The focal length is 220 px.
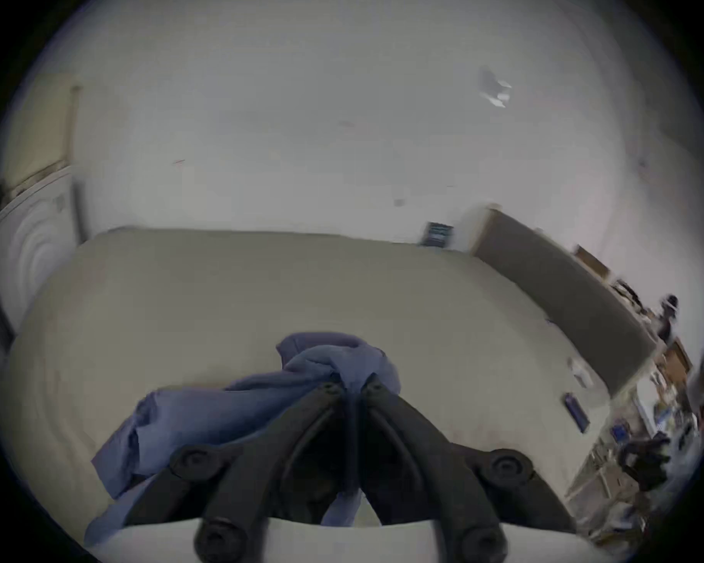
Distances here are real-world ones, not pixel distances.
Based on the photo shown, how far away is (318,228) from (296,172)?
10.57 inches

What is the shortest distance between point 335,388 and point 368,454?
0.113 ft

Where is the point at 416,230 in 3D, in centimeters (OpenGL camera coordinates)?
(33.7, 27.0, -109.9)

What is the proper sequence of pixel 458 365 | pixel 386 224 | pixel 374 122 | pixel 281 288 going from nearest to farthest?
pixel 458 365 < pixel 281 288 < pixel 374 122 < pixel 386 224

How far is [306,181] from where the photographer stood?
81.5 cm

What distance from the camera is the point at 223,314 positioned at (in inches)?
16.83

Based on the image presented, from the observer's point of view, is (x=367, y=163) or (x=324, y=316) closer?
(x=324, y=316)

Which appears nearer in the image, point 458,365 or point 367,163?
point 458,365

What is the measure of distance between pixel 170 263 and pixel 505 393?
0.994 meters

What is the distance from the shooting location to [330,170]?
81.6cm

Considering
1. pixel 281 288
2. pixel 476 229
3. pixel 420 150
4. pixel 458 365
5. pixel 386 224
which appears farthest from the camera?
pixel 476 229

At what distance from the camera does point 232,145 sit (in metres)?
0.642

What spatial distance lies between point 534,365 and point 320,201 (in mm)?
1000

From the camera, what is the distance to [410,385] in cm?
39.5

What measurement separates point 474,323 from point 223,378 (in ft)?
2.227

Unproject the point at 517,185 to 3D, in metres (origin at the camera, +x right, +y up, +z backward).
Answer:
(1.092, 0.641, -1.088)

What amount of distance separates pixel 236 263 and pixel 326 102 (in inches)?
26.46

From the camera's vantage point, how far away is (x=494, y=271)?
101.3cm

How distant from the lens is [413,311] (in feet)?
1.971

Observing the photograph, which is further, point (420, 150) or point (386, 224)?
point (386, 224)

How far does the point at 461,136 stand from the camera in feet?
2.737

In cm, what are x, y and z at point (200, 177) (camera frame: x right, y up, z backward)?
(-59.7, 41.2, -66.6)

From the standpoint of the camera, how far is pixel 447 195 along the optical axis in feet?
3.357
